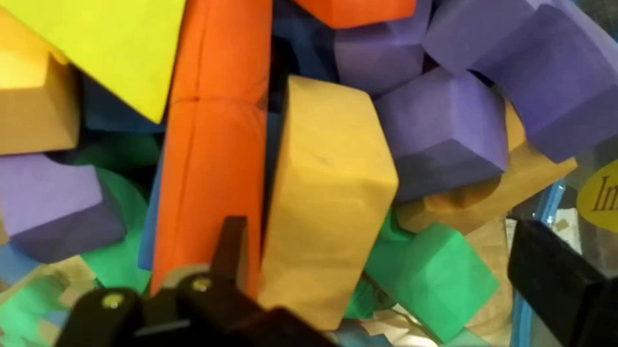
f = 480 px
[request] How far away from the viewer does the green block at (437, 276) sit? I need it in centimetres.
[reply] 20.6
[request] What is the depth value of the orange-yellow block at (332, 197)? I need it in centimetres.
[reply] 16.5
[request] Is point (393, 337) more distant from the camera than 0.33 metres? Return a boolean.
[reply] false
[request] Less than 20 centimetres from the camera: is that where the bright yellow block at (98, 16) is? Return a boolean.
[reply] true
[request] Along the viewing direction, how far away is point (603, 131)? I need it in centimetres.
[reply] 18.9
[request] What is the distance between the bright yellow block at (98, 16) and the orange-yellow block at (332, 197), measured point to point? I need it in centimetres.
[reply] 10.0
